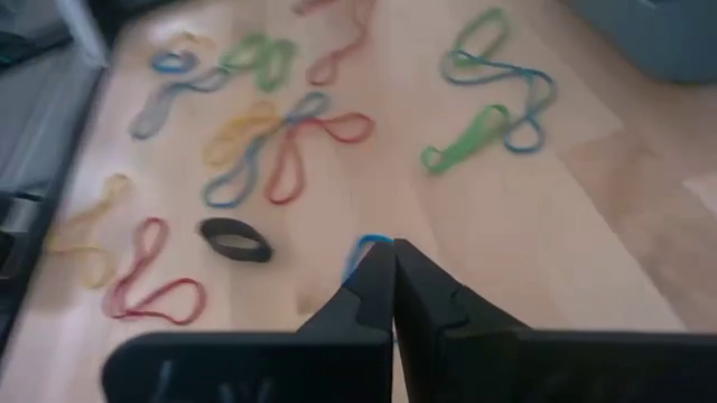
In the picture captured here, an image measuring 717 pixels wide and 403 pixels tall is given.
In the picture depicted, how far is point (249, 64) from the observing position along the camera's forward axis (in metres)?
0.40

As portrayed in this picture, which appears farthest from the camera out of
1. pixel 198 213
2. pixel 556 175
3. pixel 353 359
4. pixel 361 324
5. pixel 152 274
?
pixel 198 213

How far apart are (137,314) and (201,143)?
16.0 cm

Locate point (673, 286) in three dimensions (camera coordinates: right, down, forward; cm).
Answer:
(15.4, 4.1, 17.5)

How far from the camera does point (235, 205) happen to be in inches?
11.19

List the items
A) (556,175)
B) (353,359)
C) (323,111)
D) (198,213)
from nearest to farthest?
1. (353,359)
2. (556,175)
3. (198,213)
4. (323,111)

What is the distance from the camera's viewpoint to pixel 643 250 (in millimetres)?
187

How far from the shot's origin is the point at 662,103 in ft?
0.76

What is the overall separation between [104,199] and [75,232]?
0.04 metres

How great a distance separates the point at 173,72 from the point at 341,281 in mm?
363

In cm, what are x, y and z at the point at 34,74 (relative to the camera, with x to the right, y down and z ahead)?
(-49.1, -19.4, 54.7)

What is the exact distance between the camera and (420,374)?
0.251 ft

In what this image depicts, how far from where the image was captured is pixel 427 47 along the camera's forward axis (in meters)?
0.33

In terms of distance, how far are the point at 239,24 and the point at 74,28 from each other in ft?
0.78

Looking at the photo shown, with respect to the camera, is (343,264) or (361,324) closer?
(361,324)

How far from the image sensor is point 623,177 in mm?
211

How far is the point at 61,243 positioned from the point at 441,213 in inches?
12.88

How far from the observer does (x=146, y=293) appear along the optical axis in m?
0.26

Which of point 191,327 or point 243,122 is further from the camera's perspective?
point 243,122

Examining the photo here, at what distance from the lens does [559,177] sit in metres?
0.22

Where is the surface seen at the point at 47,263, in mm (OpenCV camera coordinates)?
(-264, 53, 307)

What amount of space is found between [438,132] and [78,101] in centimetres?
46.2

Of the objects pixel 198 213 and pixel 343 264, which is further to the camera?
pixel 198 213
